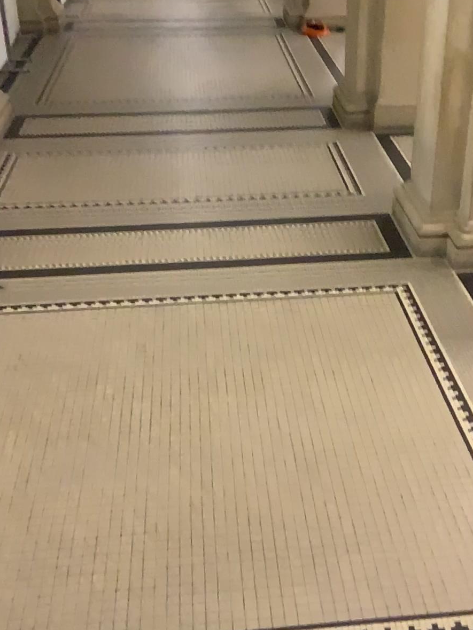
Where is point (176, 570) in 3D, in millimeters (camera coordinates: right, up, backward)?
(-212, -916, -3142)

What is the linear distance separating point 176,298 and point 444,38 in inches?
82.7

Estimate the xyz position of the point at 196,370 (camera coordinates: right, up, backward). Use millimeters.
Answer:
(-194, -271, -4247)

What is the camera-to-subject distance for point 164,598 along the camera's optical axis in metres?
3.04

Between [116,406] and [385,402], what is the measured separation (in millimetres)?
1249

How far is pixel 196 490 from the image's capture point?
3513 millimetres

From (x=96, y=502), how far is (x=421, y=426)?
1438 millimetres

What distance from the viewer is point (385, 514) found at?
3.35 metres

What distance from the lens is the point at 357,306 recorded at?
4.74 metres

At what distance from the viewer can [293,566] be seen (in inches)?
124

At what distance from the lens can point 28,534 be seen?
333 cm

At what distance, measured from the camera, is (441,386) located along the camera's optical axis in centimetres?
405

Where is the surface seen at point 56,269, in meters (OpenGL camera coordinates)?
(-1.04, 0.26, -4.99)

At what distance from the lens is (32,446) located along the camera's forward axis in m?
3.80

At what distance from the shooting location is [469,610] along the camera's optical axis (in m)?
2.94
